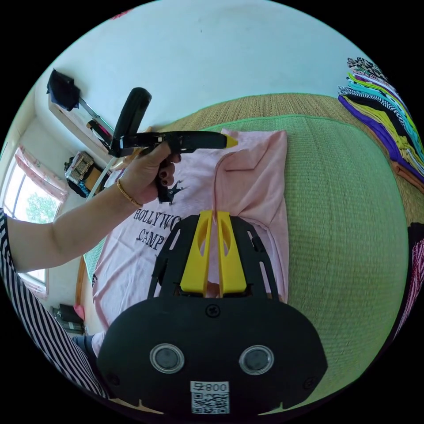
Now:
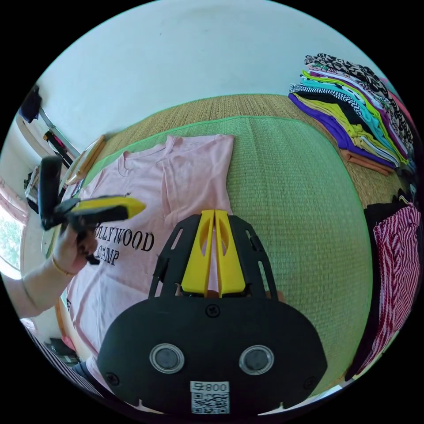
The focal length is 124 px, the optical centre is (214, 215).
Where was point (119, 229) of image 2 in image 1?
[167, 215]
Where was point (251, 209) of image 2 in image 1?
[314, 210]
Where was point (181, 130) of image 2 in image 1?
[235, 124]
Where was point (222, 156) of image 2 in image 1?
[283, 152]
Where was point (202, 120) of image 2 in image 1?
[256, 116]
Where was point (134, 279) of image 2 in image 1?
hidden
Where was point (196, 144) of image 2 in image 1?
[253, 138]
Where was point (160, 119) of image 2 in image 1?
[211, 113]
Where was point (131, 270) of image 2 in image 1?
hidden
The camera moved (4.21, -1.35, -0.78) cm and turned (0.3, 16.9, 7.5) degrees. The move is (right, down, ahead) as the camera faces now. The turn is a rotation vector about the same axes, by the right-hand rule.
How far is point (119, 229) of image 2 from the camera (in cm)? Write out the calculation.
Match in image 1: (167, 215)
Lens distortion: too large to triangulate
Depth by eye ~ 26.6 cm
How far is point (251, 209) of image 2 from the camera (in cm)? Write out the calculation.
Match in image 1: (314, 210)
Lens distortion: too large to triangulate
Depth by eye ~ 21.0 cm
